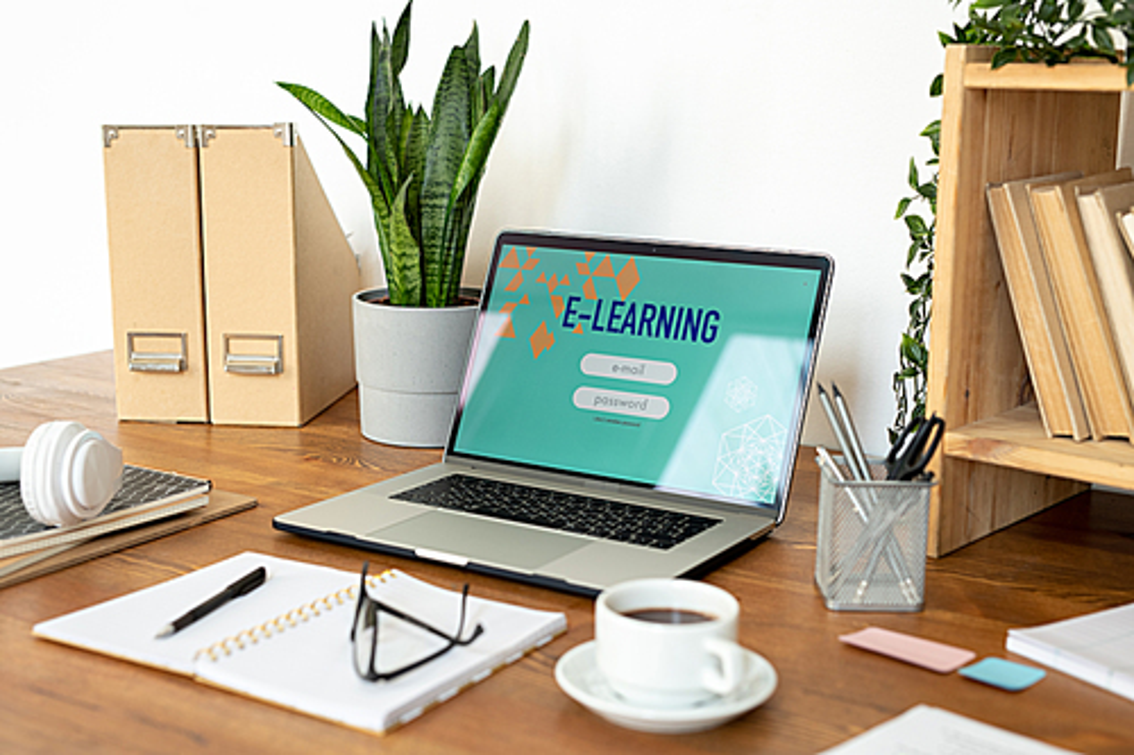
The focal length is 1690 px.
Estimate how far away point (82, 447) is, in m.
1.31
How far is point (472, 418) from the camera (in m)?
1.57
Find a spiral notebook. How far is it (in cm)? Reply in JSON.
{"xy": [305, 640], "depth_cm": 115.5}
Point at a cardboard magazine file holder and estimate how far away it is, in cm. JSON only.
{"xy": [243, 286], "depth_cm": 174.0}
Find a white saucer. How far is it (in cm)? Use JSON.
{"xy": [661, 717], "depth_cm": 103.8}
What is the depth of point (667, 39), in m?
1.75
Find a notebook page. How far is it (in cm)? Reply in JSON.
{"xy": [334, 676], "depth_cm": 110.4}
